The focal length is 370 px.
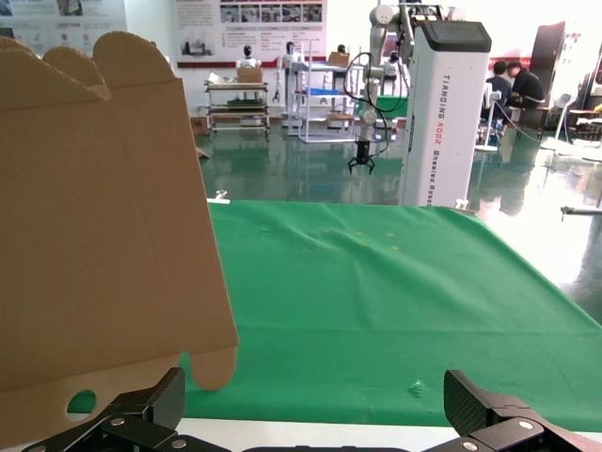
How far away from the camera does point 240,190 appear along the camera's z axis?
10.580 ft

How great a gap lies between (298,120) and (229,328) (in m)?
5.273

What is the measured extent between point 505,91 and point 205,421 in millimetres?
6131

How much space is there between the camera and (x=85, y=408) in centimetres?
31.1

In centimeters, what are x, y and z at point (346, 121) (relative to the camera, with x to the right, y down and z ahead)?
(62.2, -150.3, 524.8)

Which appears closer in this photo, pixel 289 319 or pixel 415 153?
pixel 289 319

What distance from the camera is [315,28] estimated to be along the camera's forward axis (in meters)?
5.449

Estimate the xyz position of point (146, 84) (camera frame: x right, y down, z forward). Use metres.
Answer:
(-0.095, -0.087, 0.222)

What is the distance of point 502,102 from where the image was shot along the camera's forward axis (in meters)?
5.215

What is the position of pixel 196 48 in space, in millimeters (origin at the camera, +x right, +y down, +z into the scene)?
(-1589, -2663, 5445)

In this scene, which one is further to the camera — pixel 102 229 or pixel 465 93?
pixel 465 93

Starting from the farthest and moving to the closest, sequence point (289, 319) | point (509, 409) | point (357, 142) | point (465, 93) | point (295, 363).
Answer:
point (357, 142) > point (465, 93) > point (289, 319) > point (295, 363) > point (509, 409)

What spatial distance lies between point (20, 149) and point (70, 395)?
8.19 inches

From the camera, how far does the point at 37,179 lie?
0.232m

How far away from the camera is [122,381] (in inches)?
12.41

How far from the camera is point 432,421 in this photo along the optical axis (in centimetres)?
31.1

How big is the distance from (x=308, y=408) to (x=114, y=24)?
640.4 cm

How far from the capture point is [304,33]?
5.459 metres

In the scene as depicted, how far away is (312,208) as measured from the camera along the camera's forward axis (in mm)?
813

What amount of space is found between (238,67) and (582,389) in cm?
556.4

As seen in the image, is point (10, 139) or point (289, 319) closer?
point (10, 139)

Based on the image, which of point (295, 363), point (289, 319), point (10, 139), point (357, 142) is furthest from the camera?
point (357, 142)

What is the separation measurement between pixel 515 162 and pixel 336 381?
16.633 ft
